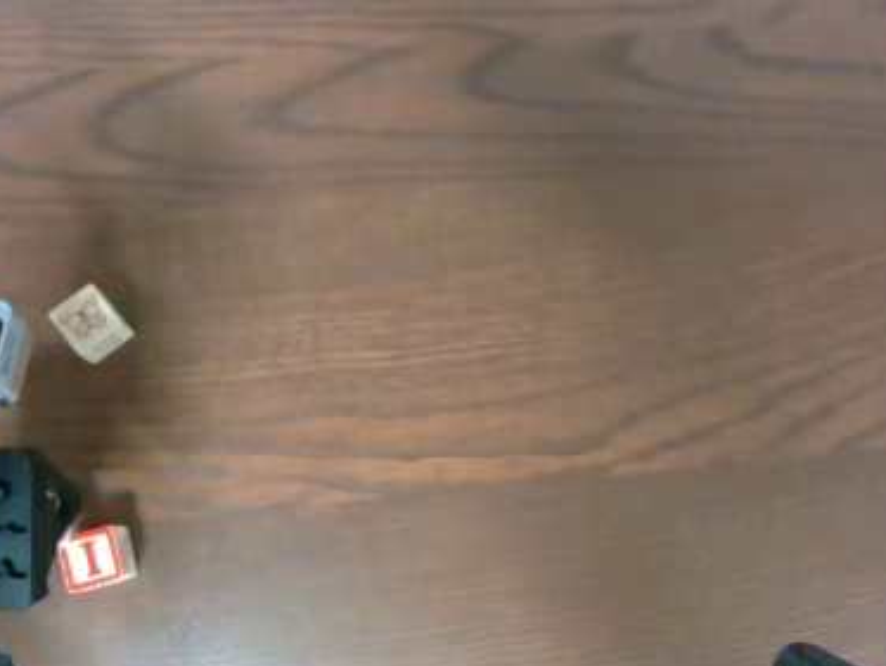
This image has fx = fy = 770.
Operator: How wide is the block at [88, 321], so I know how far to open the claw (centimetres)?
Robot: approx. 3.2 cm
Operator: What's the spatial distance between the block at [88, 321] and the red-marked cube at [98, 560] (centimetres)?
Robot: approx. 13.3 cm
